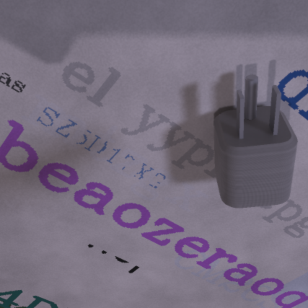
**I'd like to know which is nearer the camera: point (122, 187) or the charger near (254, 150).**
charger near (254, 150)

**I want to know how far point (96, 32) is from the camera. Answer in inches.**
5.8

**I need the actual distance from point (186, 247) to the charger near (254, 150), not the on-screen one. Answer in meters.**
0.104

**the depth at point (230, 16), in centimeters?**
14.7

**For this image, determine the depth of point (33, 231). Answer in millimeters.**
222

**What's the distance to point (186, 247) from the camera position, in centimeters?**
23.3

